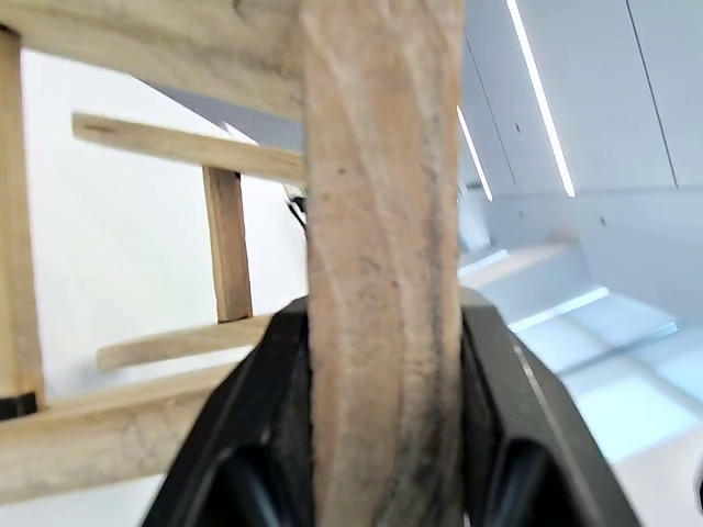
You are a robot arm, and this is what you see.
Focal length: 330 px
### the camera and point 376,214 less than 30 mm apart? Reply YES or NO.
NO

### What distance separates point 426,181 from point 447,208?
Just about 6 mm.

### Camera distance of point 450,119?
It's about 62 mm away.

### I'd like to know the distance between point 376,214 and point 388,132.
Somewhere around 16 mm.

